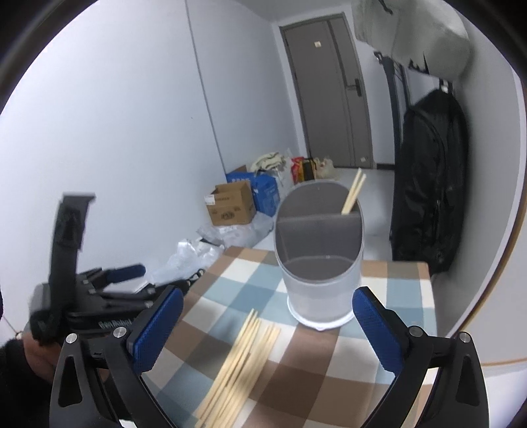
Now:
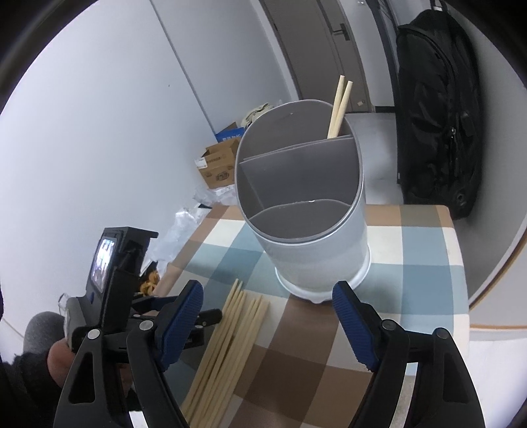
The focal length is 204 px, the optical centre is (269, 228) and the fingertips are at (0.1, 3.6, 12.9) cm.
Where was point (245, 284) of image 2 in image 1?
[260, 313]
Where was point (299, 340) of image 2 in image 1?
[304, 357]
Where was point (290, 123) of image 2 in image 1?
[316, 197]
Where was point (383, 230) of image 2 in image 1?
[373, 281]
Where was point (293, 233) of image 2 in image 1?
[312, 276]
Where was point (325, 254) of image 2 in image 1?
[331, 294]
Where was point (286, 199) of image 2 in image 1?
[305, 252]
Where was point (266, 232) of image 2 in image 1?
[294, 273]
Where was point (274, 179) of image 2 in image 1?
[300, 237]
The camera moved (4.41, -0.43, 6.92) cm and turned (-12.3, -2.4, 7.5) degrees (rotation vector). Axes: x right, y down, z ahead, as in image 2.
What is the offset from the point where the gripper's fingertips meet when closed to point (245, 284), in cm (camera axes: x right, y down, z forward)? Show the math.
Match in image 1: (260, 313)
Lens distortion: small
Without the rotation = (260, 313) rotated by (12.3, 2.4, -7.5) degrees = (277, 265)
Disparity in x = 277 − 245 = 32 px
Pixels from centre = 277 − 269 = 8 px
Depth = (focal length × move right − pixels from centre × move ahead) ÷ disparity = (204 × 4.41 − 8 × 6.92) ÷ 32 = (899.64 − 55.36) ÷ 32 = 844.28 ÷ 32 = 26.4 cm
Right of the camera ≈ -3.1 cm
Down from the camera ≈ 7.4 cm
Offset = (right, down, depth) − fingertips = (-3.1, 7.4, 26.4) − (0.1, 3.6, 12.9) = (-3.2, 3.8, 13.5) cm
Between the fingers? no
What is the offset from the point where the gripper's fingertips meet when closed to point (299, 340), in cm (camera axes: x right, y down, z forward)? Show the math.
Match in image 1: (304, 357)
Lens distortion: too large to triangulate
Estimated depth ≈ 18.3 cm
Right of the camera ≈ 3.1 cm
Down from the camera ≈ 11.4 cm
Offset = (right, down, depth) − fingertips = (3.1, 11.4, 18.3) − (0.1, 3.6, 12.9) = (3.0, 7.8, 5.4) cm
Between the fingers? no
